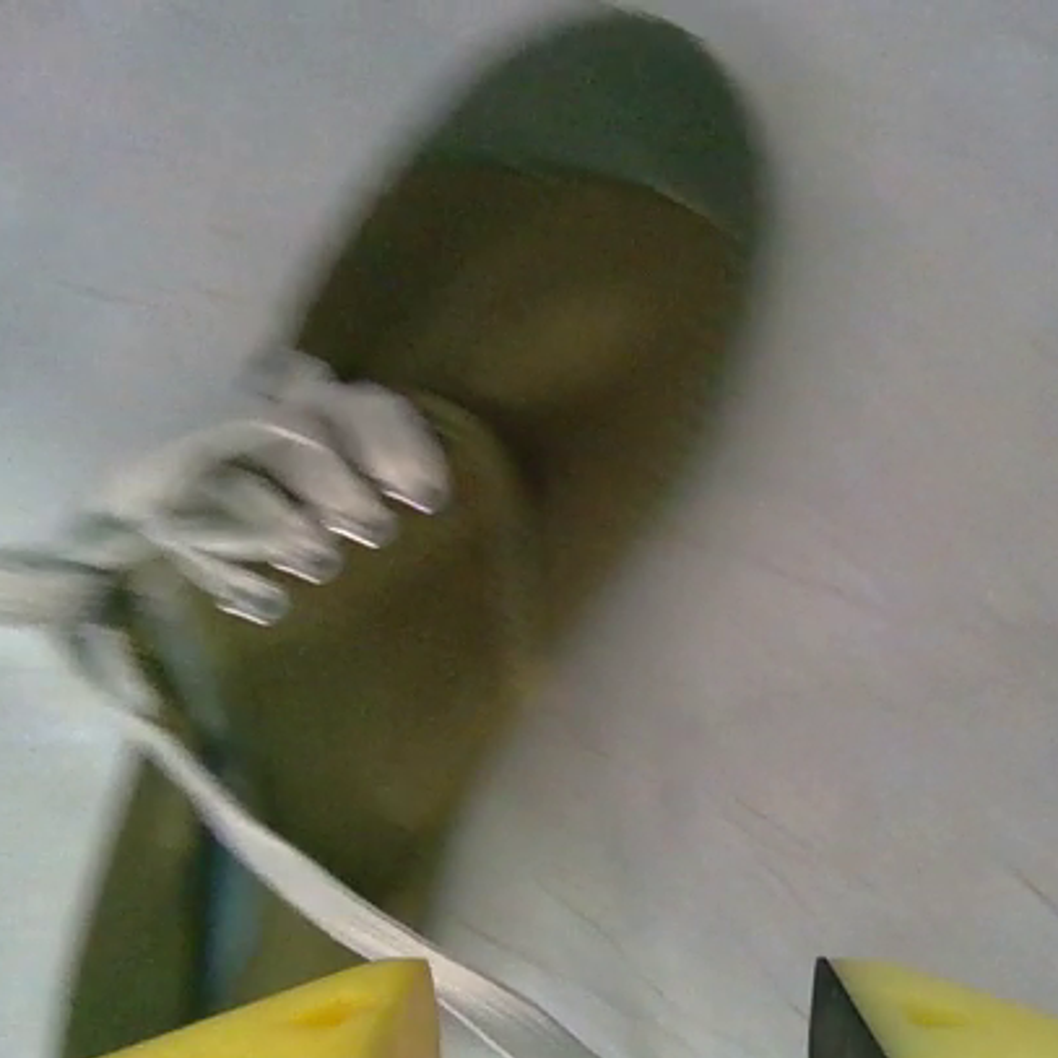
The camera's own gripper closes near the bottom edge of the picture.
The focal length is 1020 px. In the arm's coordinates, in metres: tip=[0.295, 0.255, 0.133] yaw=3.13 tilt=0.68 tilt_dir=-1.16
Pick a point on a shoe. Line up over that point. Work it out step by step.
Shoe: pixel (492, 391)
Going straight down, the gripper lands at: (814, 885)
Error right in the picture ≈ -0.048 m
Error up in the picture ≈ 0.093 m
Picture right, in the arm's axes = (cos(yaw), sin(yaw)) = (cos(3.13), sin(3.13)) = (-1.000, 0.012)
Picture up, in the arm's axes = (-sin(yaw), cos(yaw)) = (-0.012, -1.000)
Move = error right × picture right + error up × picture up = -0.048 × (-1.000, 0.012) + 0.093 × (-0.012, -1.000) = (0.047, -0.094) m
New position = tip + move = (0.295, 0.255) + (0.047, -0.094) = (0.342, 0.161) m
Distance to move = √(0.047² + (-0.094)²) = 0.105 m
Lined up to begin with (within 0.02 m)? 0.105 ≥ 0.02, so no
